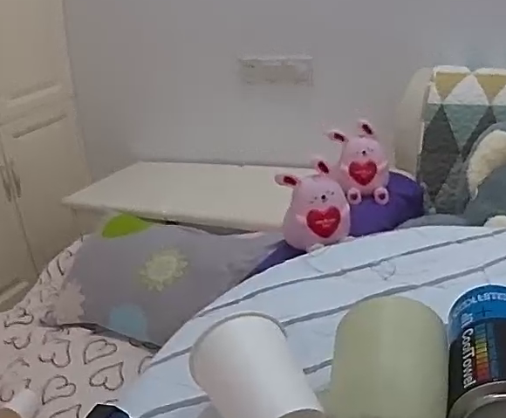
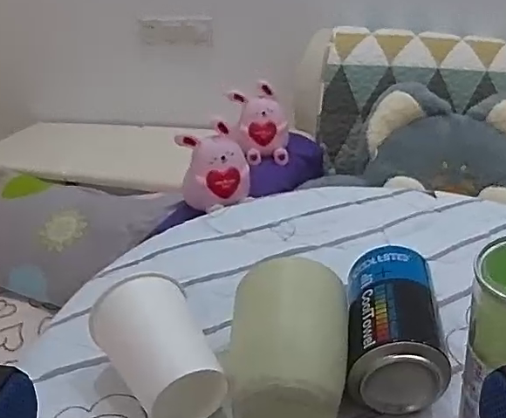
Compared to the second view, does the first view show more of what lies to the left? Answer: Yes
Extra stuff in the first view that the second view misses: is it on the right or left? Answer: Left
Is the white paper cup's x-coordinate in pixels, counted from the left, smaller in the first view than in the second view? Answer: No
